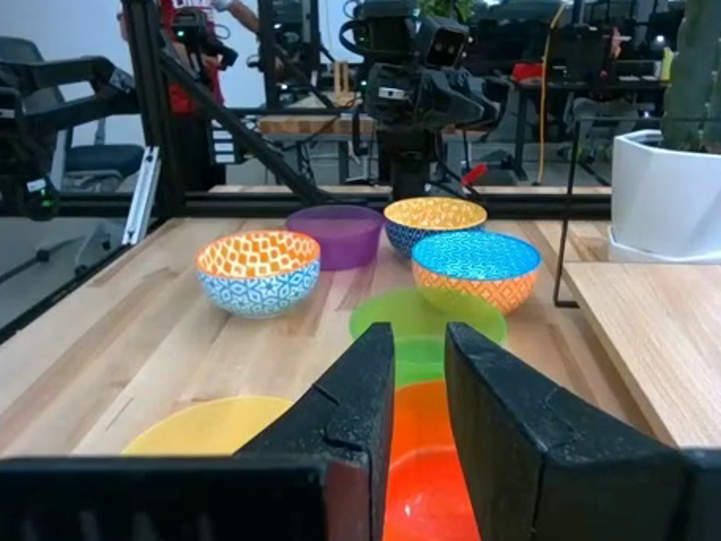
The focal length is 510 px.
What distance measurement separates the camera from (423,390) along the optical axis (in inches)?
12.29

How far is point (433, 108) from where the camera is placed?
1.768 feet

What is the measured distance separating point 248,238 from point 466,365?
18.62 inches

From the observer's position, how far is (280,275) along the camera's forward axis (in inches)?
17.51

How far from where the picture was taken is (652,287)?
0.423 m

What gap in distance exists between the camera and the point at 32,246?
3185mm

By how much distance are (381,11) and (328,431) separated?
1.945 feet

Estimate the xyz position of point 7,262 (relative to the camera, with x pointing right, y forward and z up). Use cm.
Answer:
(-198.2, 295.5, 4.5)

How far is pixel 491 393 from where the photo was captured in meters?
0.077

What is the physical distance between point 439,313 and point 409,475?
6.51 inches

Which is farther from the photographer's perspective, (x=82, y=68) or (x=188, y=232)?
(x=82, y=68)

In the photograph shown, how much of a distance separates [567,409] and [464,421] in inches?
0.98

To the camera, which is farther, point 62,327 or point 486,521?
point 62,327

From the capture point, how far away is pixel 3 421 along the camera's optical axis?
363mm

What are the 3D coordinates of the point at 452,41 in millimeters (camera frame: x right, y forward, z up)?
(102, 567, 254)

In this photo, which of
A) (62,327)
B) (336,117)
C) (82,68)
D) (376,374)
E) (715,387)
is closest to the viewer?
(376,374)

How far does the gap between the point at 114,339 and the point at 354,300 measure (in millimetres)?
220

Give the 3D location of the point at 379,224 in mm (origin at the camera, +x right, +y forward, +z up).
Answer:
(23, 610, 54)

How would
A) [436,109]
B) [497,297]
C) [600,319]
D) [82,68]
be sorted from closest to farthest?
[600,319], [497,297], [436,109], [82,68]

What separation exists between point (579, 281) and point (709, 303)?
99 mm

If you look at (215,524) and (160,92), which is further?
(160,92)

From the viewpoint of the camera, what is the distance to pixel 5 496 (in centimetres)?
3.5

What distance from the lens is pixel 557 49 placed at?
2.980 meters
